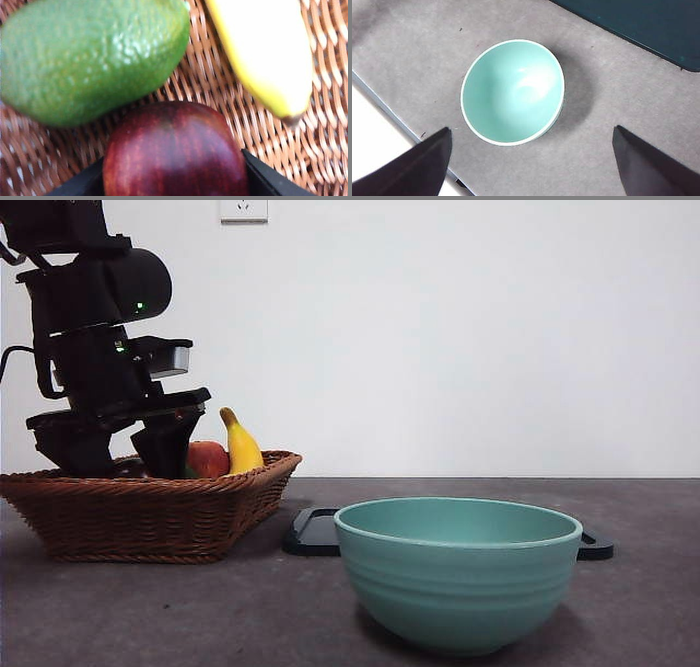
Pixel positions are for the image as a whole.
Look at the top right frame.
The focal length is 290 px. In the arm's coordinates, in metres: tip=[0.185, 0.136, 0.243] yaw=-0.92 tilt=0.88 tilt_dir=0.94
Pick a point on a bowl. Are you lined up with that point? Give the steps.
Bowl: pixel (512, 92)
Where the gripper would land if lowered vertically: (598, 182)
Gap right in the picture ~ -0.097 m
Gap up in the picture ~ 0.109 m
Picture right, in the arm's axes = (cos(yaw), sin(yaw)) = (cos(-0.92), sin(-0.92)) = (0.606, -0.796)
Picture up, in the arm's axes = (-sin(yaw), cos(yaw)) = (0.796, 0.606)
Move = gap right * picture right + gap up * picture up = -0.097 * (0.606, -0.796) + 0.109 * (0.796, 0.606) = (0.028, 0.143) m
Target = tip + move = (0.185, 0.136) + (0.028, 0.143) = (0.213, 0.279) m
Length of the move = sqrt(0.028**2 + 0.143**2) = 0.146 m
Lined up (within 0.02 m)? 0.146 >= 0.02, so no
